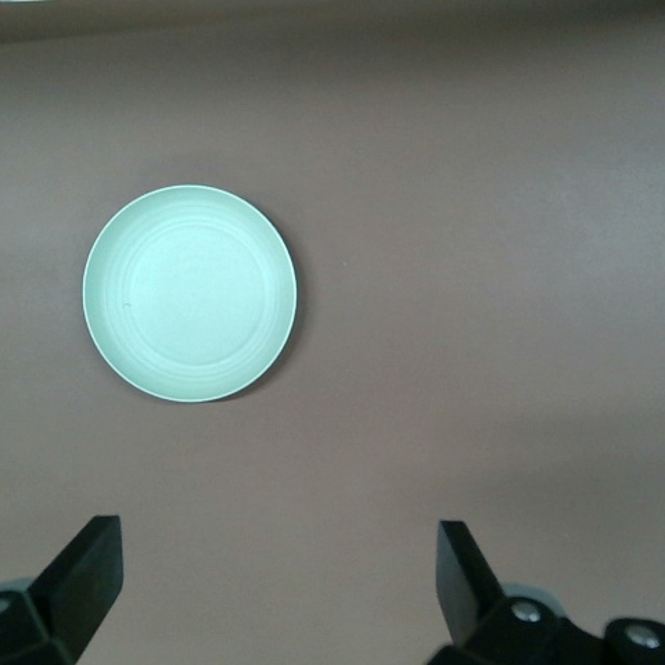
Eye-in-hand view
The pale green plate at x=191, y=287 — how much sideways and how much up or down to line up? Answer in a sentence. -> In the plane perpendicular to the gripper's axis, the tool must move to align with the pale green plate by 12.2 cm to the left and 6.2 cm up.
The pale green plate is how far from the camera? Answer in a sentence. -> The pale green plate has a depth from the camera of 57.7 cm.
